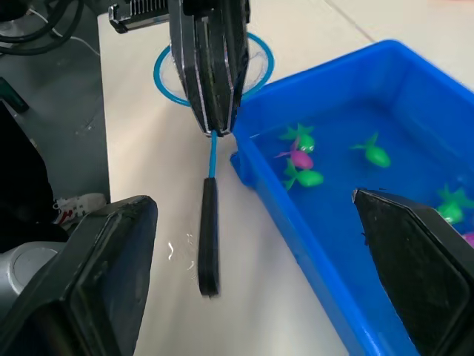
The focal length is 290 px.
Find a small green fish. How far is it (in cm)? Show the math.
Pixel: (306, 141)
Endpoints: (287, 128), (314, 142)
Apparent size = sqrt((314 - 287)^2 + (142 - 128)^2) = 30 px
True size: about 3.2 cm
Depth = focal length * true size / apparent size = 290 * 3.2 / 30 = 30.9 cm
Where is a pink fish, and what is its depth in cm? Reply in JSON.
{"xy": [301, 161], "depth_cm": 26.8}
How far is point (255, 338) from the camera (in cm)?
22.6
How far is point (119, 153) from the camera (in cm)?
33.7
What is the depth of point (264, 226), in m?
0.266
